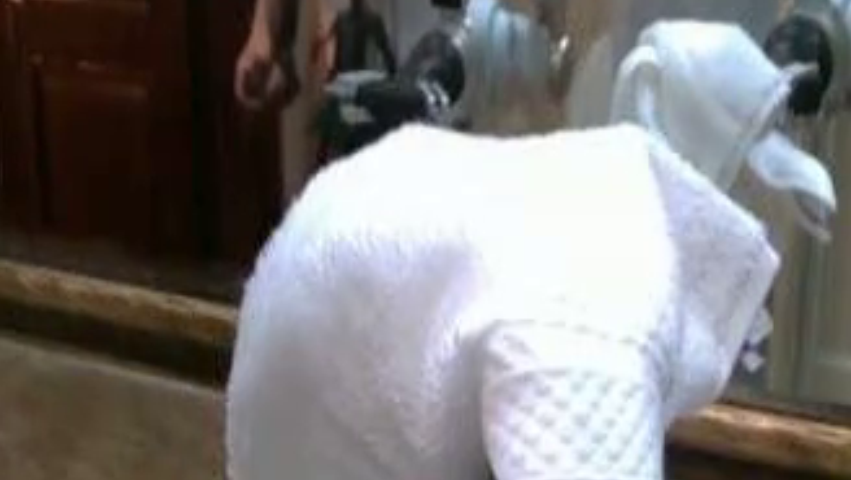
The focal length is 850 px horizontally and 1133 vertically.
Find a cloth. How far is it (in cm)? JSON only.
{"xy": [499, 325], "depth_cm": 17.9}
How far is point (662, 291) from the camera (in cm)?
18.7
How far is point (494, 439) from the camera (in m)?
0.17
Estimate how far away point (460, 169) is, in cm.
20.5
